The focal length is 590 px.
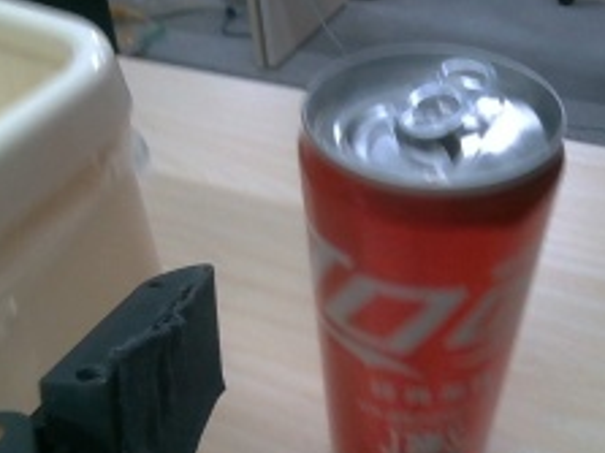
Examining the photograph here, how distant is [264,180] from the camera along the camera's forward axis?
0.351m

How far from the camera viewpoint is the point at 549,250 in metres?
0.288

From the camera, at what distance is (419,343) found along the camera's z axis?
0.128m

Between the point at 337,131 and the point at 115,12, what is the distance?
2.239 metres

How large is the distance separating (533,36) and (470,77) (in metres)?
1.988

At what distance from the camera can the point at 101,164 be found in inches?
5.89

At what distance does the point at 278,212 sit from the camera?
32.9cm

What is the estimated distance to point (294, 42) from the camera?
1852 millimetres

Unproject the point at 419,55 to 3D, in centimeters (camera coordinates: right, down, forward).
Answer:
(2.7, -4.0, 13.6)

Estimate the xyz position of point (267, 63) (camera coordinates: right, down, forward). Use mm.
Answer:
(-97, -477, 1782)

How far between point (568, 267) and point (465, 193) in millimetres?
202

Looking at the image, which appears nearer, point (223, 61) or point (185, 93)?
point (185, 93)

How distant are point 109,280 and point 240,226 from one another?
15.9 cm

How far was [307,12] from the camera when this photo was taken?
187.8 cm

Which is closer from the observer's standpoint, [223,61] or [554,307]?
[554,307]

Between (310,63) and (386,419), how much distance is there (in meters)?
1.737

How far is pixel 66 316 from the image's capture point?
0.150 m

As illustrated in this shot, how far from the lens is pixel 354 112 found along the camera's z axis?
0.125 m

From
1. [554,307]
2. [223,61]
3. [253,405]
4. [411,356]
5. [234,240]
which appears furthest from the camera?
[223,61]

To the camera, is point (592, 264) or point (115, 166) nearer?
point (115, 166)

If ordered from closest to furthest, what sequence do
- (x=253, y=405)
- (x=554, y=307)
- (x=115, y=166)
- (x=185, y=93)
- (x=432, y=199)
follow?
(x=432, y=199) < (x=115, y=166) < (x=253, y=405) < (x=554, y=307) < (x=185, y=93)

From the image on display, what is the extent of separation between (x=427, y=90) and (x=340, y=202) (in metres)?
0.034

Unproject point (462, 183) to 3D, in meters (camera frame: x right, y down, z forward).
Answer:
(0.029, -0.008, 0.106)
